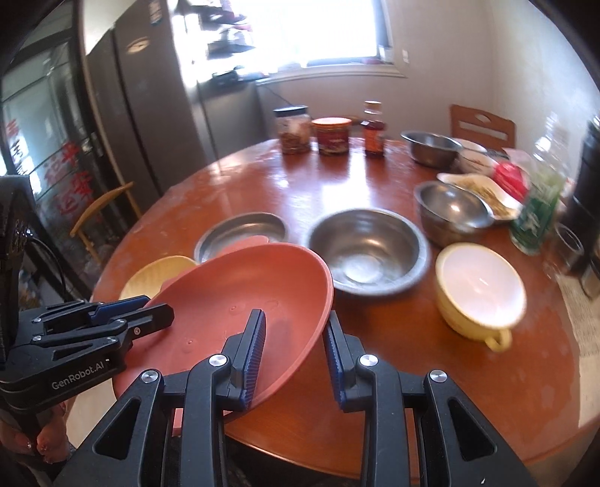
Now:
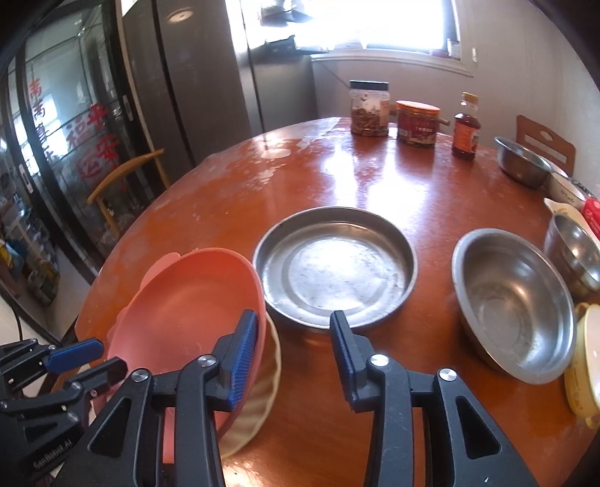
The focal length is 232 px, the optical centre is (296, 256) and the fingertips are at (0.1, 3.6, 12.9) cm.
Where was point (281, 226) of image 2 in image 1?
[212, 232]
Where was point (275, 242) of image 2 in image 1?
[208, 245]
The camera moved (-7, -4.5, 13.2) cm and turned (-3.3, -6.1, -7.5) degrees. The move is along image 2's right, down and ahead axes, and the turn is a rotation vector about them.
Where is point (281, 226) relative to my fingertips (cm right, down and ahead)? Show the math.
In image 1: (212, 232)
Lens distortion: too large to triangulate
Estimated depth ≈ 22.8 cm
Right of the camera = (x - centre x) * depth / focal length = (281 - 296) * 22.8 / 232 = -1.5 cm
Down from the camera = (y - centre y) * depth / focal length = (226 - 256) * 22.8 / 232 = -2.9 cm
Offset = (right, down, depth) - fingertips = (-1.5, -2.9, 22.8) - (0.1, 3.6, 12.9) = (-1.6, -6.5, 9.9) cm
Would the fingertips close on that exact spot? no
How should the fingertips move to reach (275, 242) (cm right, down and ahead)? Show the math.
In image 1: (208, 245)
Lens distortion: too large to triangulate
Estimated depth ≈ 22.5 cm
Right of the camera = (x - centre x) * depth / focal length = (275 - 296) * 22.5 / 232 = -2.0 cm
Down from the camera = (y - centre y) * depth / focal length = (242 - 256) * 22.5 / 232 = -1.4 cm
Offset = (right, down, depth) - fingertips = (-2.0, -1.4, 22.5) - (0.1, 3.6, 12.9) = (-2.1, -5.0, 9.6) cm
Would the fingertips close on that exact spot? no
